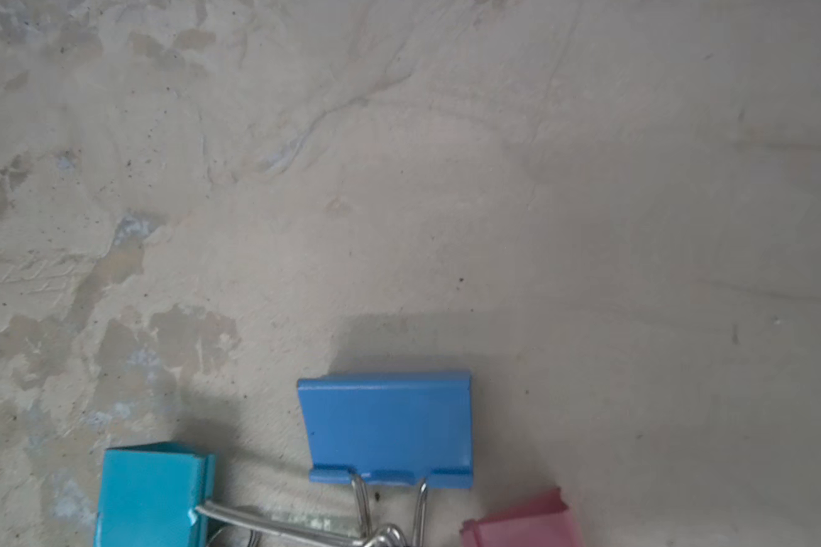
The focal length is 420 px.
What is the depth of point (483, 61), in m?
0.15
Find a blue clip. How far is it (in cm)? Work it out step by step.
Position in the image: (390, 424)
Edge pixels: (307, 434), (471, 429)
Size in pixels = sqrt((471 - 307)^2 + (434 - 429)^2) = 164 px
True size: about 5.0 cm
Distance from the camera = focal length * true size / size in pixels = 420 * 5.0 / 164 = 12.8 cm
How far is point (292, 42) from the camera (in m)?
0.17
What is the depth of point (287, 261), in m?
0.16
